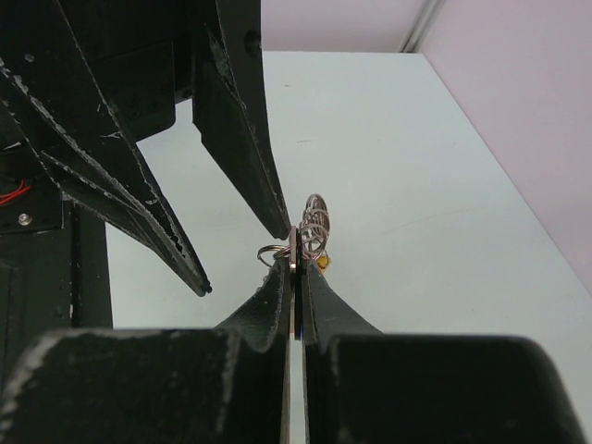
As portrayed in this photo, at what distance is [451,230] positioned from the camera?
0.591 metres

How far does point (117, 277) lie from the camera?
16.79 inches

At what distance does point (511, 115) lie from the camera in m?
0.678

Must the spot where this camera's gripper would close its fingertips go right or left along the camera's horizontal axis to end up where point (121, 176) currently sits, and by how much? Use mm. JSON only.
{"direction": "left", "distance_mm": 58}

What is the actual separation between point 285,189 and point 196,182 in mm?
131

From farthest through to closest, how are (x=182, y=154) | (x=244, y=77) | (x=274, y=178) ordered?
(x=182, y=154) → (x=274, y=178) → (x=244, y=77)

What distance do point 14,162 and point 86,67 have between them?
425 mm

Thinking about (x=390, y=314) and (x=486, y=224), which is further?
(x=486, y=224)

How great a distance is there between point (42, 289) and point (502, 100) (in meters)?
0.801

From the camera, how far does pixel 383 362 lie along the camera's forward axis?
0.033 metres

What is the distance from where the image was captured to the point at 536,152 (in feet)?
2.122

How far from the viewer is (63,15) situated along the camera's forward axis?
0.097 metres

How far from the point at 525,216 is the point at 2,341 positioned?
780 millimetres

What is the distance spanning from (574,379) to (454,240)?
0.248 metres

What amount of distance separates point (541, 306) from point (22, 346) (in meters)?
0.683

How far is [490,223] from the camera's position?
2.039 feet

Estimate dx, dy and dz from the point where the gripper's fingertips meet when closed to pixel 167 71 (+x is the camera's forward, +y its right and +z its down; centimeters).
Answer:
(0.7, -5.6, -8.3)

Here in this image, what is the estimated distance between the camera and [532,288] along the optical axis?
56.9cm

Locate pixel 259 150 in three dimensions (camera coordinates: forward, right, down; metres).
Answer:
(0.147, -0.017, -0.030)

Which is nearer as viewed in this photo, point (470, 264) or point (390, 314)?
point (390, 314)

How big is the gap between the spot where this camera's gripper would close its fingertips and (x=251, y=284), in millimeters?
323

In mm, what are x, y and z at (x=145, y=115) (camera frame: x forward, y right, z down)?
(166, -71, -50)

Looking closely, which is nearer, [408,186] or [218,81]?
[218,81]

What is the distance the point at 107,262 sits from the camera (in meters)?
0.434

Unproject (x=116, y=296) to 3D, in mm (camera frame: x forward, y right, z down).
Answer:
(415, -213, 83)

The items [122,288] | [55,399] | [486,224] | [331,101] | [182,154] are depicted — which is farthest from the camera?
[331,101]

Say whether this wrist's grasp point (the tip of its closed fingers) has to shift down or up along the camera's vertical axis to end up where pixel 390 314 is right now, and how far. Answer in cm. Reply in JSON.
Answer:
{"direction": "down", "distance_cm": 10.5}
